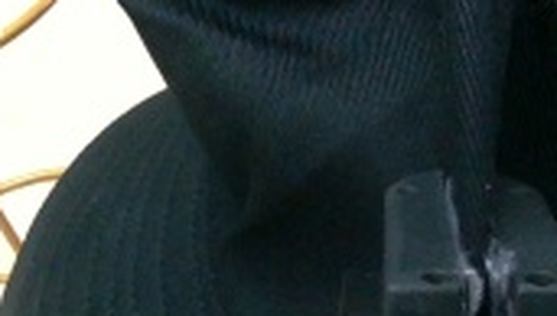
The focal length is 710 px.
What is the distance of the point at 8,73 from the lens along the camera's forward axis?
53.1 cm

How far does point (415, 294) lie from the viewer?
7.8 centimetres

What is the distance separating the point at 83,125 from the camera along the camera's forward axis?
48.2 cm

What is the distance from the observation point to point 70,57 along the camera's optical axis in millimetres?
539

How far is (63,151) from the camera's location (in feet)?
1.529

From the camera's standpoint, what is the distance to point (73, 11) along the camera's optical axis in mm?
582

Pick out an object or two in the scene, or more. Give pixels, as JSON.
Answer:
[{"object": "black fabric bucket hat", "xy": [415, 24]}]

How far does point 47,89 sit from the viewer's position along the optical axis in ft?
1.687

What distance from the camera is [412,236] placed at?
3.49 inches

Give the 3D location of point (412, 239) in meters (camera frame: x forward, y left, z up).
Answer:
(0.088, -0.017, -0.010)
